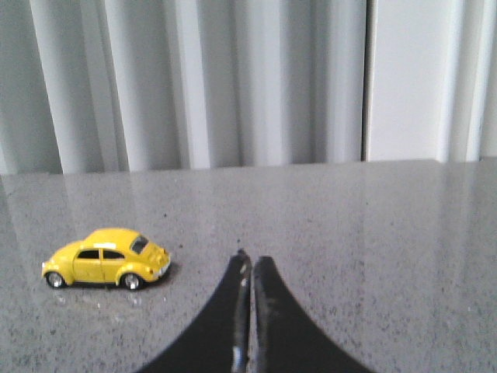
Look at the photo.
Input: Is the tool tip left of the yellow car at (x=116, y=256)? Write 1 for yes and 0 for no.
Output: 0
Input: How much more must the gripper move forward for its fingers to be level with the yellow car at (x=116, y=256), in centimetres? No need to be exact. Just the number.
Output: 18
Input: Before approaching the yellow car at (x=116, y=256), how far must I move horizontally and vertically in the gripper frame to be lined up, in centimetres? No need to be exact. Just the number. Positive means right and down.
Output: [-11, 10]
